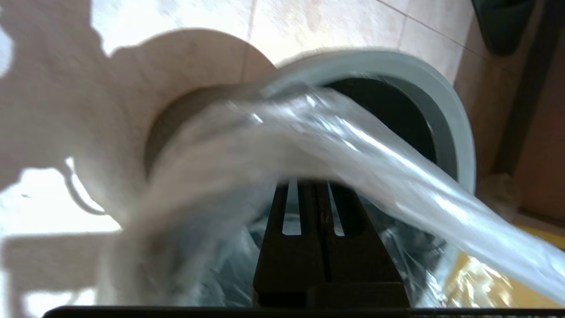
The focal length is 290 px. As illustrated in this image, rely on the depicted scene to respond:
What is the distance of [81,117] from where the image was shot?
334 mm

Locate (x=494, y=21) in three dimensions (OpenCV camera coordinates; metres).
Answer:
(0.466, -0.299, 0.614)

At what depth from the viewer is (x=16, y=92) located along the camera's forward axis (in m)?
0.302

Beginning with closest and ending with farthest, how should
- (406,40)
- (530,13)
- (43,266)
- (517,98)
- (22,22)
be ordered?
(22,22), (43,266), (406,40), (530,13), (517,98)

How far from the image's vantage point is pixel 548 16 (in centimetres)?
69.9

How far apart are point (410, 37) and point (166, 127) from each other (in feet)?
1.520

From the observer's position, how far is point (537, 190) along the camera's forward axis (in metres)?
0.708

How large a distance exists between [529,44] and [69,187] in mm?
1015

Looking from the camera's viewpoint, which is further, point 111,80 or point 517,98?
point 517,98

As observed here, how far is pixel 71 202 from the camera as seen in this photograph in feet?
1.143

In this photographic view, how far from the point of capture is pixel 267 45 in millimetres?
416

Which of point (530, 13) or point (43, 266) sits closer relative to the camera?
point (43, 266)

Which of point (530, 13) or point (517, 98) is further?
point (517, 98)

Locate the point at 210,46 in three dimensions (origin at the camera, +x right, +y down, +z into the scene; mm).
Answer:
(-92, -150, 381)

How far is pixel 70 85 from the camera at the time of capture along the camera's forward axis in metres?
0.322

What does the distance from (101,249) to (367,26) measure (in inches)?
20.74

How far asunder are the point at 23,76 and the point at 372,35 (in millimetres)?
485

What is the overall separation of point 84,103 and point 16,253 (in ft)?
0.627

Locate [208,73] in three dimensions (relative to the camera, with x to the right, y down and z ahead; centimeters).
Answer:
(-9.6, -11.7, 38.8)

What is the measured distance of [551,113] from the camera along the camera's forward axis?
2.251 ft

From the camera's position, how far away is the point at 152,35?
13.67 inches

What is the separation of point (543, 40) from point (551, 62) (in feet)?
0.202

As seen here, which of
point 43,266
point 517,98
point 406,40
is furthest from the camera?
point 517,98
